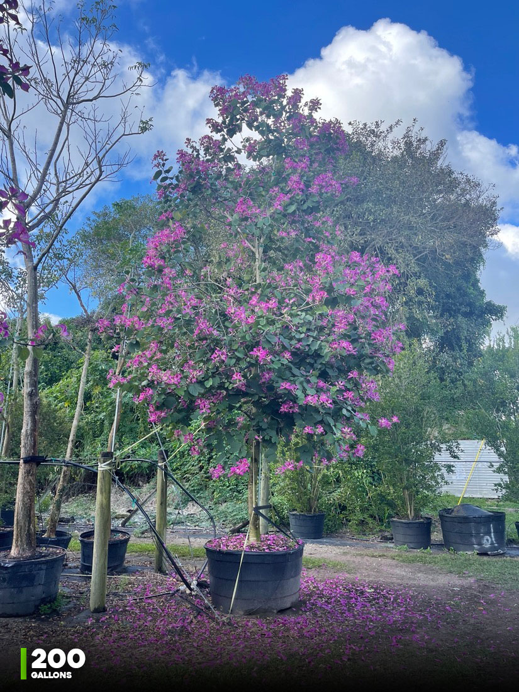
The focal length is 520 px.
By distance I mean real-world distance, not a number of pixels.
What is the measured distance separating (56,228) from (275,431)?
299 cm

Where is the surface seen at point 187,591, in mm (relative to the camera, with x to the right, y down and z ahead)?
(-653, 2237, 4703)

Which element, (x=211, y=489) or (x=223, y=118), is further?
(x=211, y=489)

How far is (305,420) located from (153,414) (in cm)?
128

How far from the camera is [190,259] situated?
544 centimetres

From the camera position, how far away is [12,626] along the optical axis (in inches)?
150

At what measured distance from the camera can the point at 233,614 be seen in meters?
4.17

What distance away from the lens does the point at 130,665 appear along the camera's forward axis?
3135 mm

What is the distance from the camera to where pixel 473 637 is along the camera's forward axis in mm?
3857

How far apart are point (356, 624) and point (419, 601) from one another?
3.78ft

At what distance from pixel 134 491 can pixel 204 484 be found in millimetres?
1678

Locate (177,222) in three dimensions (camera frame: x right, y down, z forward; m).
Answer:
(-0.78, -1.18, 4.95)

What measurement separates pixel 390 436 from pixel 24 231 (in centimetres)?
734

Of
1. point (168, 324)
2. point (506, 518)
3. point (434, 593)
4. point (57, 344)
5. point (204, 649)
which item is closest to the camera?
point (204, 649)

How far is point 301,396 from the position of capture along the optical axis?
12.4ft

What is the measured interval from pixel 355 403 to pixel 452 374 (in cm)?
1331

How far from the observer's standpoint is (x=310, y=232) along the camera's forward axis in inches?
200

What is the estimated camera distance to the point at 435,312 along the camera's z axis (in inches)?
666

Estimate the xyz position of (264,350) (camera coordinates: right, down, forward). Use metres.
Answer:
(0.04, 0.03, 3.84)

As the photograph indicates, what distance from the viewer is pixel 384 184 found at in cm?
1564

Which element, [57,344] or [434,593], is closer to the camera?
[434,593]

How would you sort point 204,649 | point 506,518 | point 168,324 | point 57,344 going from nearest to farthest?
point 204,649
point 168,324
point 506,518
point 57,344

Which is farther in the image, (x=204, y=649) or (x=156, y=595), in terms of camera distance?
(x=156, y=595)
